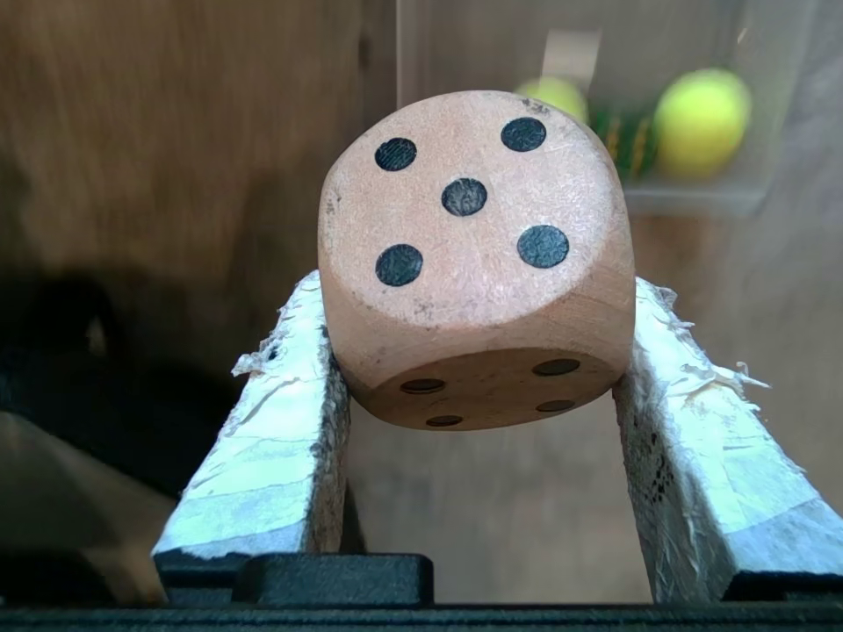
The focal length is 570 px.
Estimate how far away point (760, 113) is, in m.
0.459
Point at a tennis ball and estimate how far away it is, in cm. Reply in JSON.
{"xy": [707, 102], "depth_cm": 41.7}
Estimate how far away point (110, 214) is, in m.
0.502
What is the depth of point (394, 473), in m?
0.592
